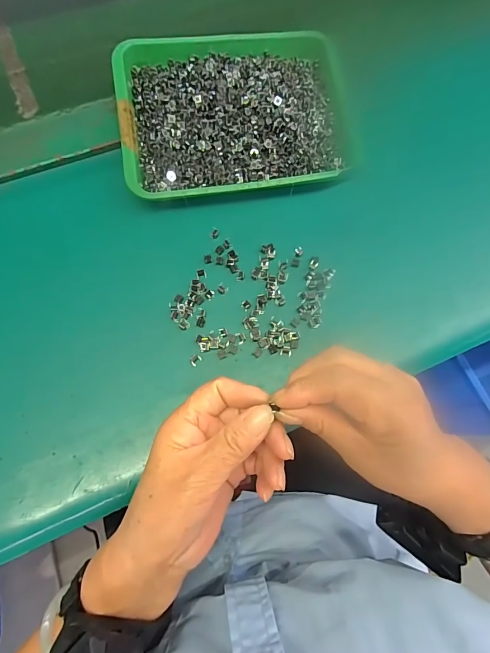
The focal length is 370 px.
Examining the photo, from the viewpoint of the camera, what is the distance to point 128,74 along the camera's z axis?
0.359m

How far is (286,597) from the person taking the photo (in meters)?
0.251

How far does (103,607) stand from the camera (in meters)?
0.215

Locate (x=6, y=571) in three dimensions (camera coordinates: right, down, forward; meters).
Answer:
(-0.422, 0.434, 0.663)

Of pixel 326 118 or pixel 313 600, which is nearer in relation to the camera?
pixel 313 600

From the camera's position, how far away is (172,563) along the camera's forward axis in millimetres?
215

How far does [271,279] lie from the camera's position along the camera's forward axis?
32.1 centimetres

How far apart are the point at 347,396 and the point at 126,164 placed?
0.270 meters

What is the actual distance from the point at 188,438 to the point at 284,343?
0.375 feet

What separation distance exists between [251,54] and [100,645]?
481mm

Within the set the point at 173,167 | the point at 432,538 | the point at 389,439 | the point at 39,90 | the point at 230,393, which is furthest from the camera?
the point at 39,90

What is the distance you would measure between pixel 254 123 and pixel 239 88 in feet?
0.137

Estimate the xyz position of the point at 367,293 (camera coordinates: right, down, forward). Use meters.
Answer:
(0.316, -0.086, 0.967)

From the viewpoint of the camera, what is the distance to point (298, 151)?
1.122 ft

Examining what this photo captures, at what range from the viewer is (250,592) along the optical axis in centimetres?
25.9

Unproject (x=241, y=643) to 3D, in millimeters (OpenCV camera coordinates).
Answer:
(-2, 190, 224)

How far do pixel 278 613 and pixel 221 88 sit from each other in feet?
1.384

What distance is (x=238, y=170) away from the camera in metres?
0.329

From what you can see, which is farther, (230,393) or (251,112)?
(251,112)

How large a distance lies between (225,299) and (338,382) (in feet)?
0.468

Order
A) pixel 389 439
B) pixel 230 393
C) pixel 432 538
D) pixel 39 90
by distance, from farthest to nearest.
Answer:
pixel 39 90
pixel 432 538
pixel 230 393
pixel 389 439

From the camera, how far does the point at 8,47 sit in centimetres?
39.6

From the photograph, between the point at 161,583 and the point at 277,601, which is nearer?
the point at 161,583
